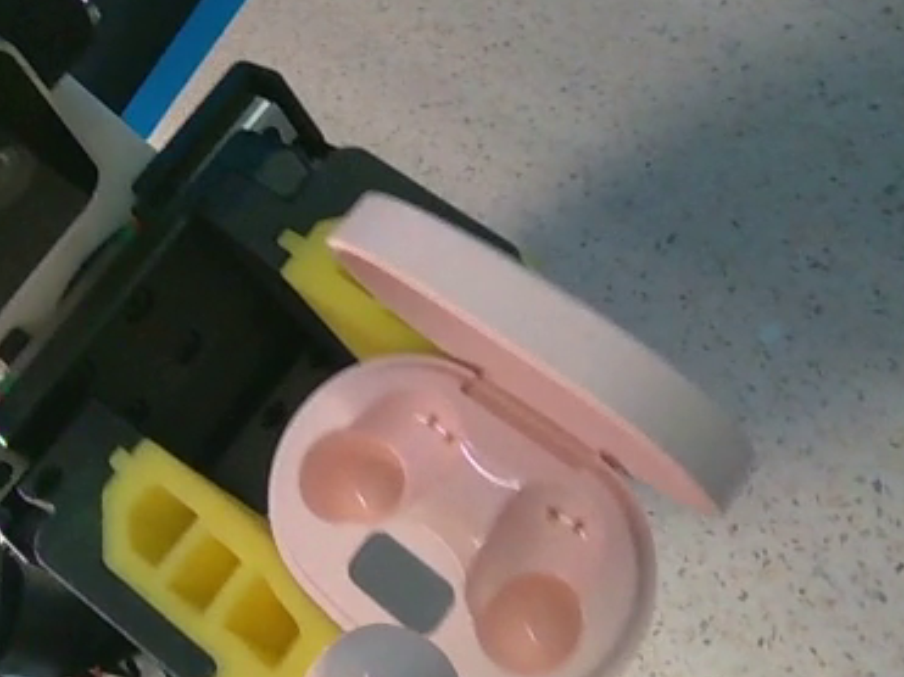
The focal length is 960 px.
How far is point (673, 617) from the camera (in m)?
0.361
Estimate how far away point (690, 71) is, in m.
0.436
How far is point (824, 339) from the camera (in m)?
0.363
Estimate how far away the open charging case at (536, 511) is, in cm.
13.8
